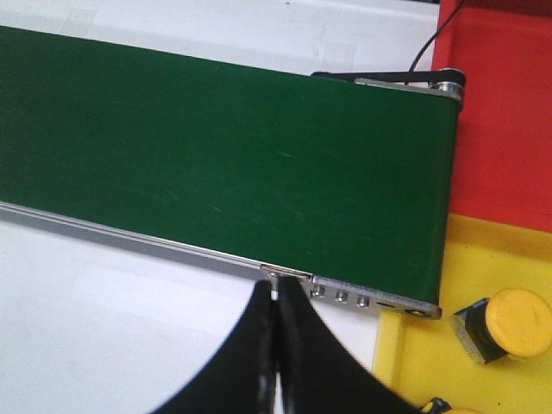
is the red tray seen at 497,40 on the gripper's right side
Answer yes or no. Yes
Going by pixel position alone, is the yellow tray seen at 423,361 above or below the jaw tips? Below
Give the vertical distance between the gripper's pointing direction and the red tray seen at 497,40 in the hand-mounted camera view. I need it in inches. up by 2.6
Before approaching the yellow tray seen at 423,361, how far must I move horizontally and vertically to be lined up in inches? right by 4.1; down by 5.8
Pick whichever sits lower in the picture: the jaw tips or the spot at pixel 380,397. The spot at pixel 380,397
